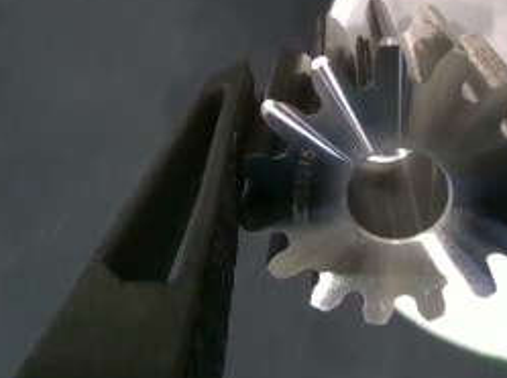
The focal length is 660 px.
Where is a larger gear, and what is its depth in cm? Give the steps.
Location: (396, 185)
Edge pixels: (372, 322), (421, 13)
Span in the image = √((421 - 372)² + (322 - 13)²) = 313 px
Physical span ≈ 5.4 cm
Distance from the camera = focal length · physical span / span in the image = 660 · 5.4 / 313 = 11.4 cm
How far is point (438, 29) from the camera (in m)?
0.111
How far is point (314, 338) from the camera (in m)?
0.185
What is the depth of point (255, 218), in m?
0.106
